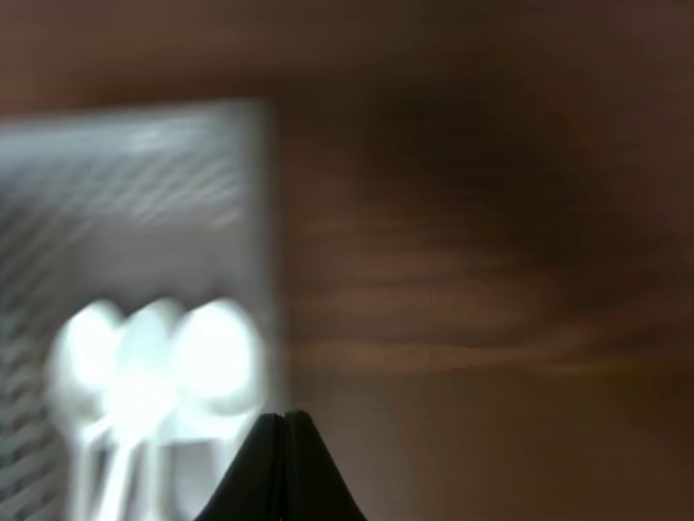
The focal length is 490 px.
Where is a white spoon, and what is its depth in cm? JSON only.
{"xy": [88, 338], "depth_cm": 25.9}
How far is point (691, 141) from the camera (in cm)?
25.2
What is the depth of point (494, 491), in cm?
24.5
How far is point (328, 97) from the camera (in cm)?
26.3
